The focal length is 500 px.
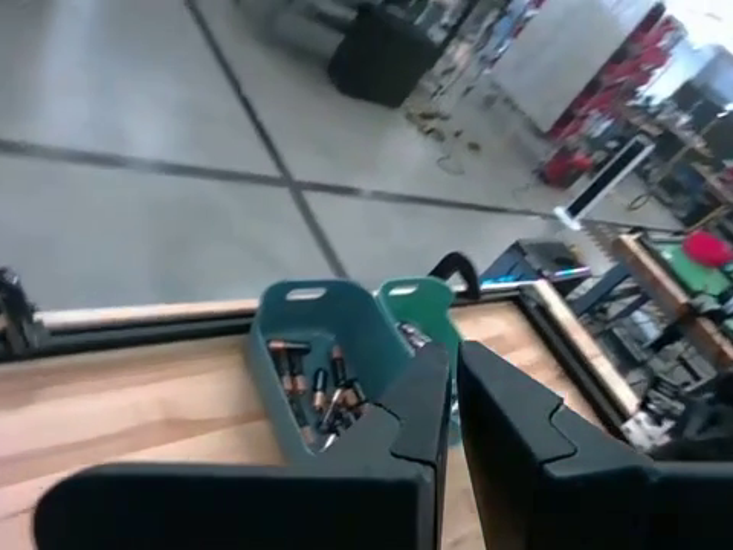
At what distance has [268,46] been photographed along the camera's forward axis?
335.1 centimetres

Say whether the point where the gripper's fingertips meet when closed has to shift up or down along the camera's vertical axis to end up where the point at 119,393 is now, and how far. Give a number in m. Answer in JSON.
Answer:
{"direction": "down", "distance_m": 0.078}

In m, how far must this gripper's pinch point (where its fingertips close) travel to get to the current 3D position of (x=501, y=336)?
0.73

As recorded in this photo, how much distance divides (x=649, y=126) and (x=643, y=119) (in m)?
0.08

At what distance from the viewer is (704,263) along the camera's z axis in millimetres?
2143

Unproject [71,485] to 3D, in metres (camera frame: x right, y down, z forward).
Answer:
(-0.021, 0.015, 0.037)

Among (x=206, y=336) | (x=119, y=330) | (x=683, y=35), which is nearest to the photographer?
(x=119, y=330)

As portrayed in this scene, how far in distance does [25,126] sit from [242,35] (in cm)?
182.1

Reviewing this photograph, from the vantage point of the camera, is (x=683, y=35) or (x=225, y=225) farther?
(x=683, y=35)

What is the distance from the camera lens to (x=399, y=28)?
3.29m

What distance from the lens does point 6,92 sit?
184.1cm

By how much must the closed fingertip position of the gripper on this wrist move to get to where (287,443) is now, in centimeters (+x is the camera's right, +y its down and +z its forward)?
(-9.1, 13.3, 34.7)

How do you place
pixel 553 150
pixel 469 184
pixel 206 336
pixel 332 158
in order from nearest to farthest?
pixel 206 336
pixel 332 158
pixel 469 184
pixel 553 150

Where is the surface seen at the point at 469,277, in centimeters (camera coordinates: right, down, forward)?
(17.1, 0.4, 80.3)

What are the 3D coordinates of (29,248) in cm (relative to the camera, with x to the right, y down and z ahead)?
(-94.0, -7.5, 147.0)

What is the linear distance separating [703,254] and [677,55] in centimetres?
288.9

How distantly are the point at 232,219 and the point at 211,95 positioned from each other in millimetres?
926

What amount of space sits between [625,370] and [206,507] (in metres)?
3.00

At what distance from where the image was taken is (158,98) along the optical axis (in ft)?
7.54

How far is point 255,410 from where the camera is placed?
1.580 feet

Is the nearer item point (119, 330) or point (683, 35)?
point (119, 330)

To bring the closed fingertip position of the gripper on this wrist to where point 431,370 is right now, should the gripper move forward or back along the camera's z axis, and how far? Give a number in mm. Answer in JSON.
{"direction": "back", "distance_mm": 21}

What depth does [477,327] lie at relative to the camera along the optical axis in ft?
2.56

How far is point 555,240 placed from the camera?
2255 millimetres

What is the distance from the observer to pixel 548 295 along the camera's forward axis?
976mm

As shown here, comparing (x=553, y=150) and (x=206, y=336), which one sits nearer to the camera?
(x=206, y=336)

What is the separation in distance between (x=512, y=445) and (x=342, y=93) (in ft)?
12.07
